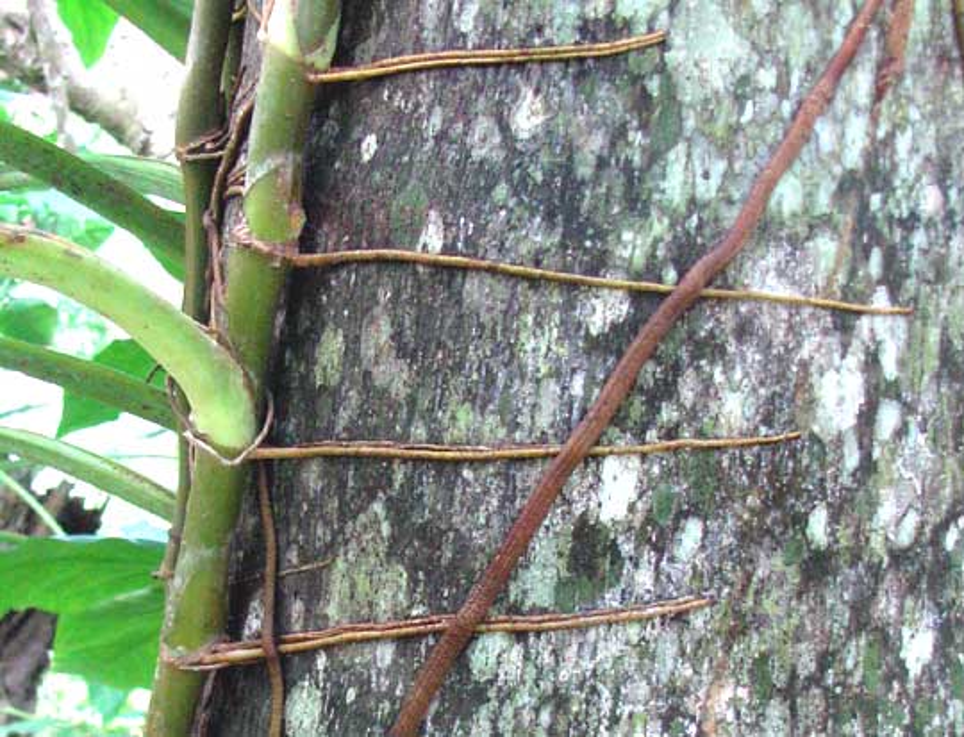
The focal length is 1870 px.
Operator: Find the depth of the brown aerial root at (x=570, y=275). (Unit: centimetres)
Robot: Somewhere near 71.0 cm.
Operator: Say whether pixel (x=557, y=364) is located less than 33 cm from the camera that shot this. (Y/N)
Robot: N
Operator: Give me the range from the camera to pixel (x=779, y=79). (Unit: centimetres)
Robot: It's 72.1 cm away.
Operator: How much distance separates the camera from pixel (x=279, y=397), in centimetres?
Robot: The depth is 75.1 cm.
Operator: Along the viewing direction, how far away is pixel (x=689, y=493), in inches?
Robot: It's roughly 27.6 in from the lens.
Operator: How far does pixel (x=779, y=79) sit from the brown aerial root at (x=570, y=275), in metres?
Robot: Estimated: 0.112 m.
